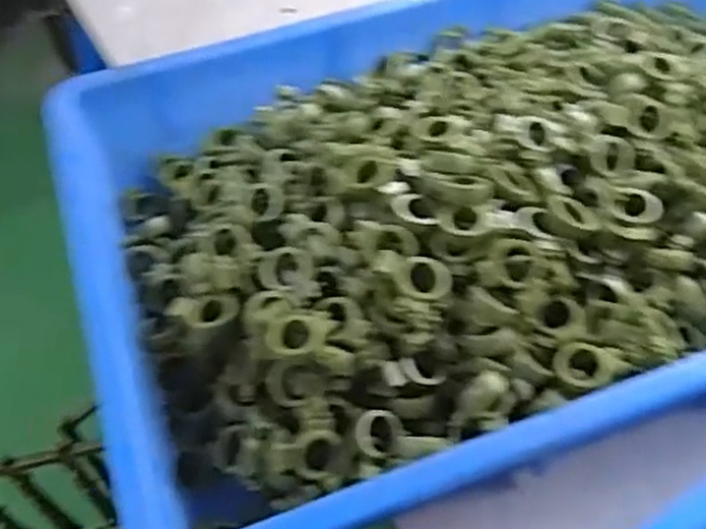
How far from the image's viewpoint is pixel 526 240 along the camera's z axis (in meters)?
0.43

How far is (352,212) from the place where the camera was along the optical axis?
46.6 centimetres

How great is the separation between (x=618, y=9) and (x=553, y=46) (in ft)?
0.22

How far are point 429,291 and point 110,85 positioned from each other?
294 mm

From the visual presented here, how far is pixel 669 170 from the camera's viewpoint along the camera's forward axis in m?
0.48

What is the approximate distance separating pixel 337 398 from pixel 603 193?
0.642 feet

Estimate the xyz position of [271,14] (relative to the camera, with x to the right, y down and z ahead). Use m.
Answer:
(-0.075, -0.232, 0.725)

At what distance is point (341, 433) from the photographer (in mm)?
422

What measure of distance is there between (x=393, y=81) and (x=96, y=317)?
10.26 inches

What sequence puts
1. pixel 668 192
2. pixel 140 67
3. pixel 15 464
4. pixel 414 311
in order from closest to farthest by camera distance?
pixel 414 311 < pixel 668 192 < pixel 140 67 < pixel 15 464

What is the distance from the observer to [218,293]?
1.502 feet

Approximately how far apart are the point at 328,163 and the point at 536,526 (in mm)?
241

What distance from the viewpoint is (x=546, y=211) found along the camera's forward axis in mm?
444

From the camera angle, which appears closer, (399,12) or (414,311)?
(414,311)

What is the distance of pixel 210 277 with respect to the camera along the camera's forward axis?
18.01 inches

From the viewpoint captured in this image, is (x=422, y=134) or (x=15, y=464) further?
(x=15, y=464)

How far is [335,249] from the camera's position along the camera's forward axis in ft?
1.44

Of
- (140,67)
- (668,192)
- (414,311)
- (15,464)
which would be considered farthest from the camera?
(15,464)

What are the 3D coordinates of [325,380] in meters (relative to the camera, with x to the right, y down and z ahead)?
(-0.014, 0.061, 0.414)

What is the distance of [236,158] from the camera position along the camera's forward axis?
1.822ft

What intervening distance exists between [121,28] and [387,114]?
31.0cm

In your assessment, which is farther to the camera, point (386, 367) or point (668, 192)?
point (668, 192)

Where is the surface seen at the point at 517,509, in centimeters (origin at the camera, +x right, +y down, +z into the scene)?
(9.3, 13.8, 43.9)
